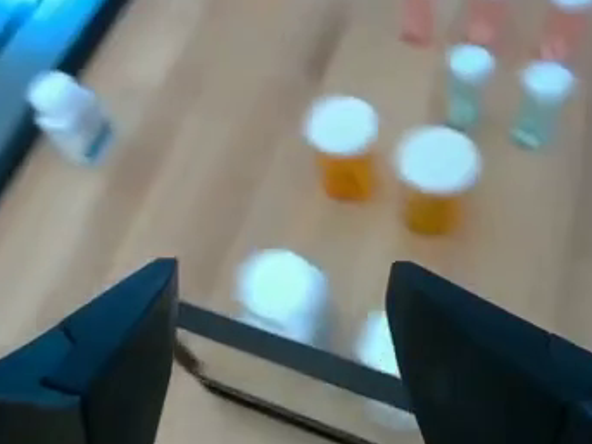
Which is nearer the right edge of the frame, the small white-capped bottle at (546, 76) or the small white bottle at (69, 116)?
The small white-capped bottle
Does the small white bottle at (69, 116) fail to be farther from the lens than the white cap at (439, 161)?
No
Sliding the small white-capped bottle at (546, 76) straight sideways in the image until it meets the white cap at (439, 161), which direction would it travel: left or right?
Left
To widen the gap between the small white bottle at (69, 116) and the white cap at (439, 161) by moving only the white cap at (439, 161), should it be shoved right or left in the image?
Right
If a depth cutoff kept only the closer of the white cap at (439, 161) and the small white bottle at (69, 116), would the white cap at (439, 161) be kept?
Yes
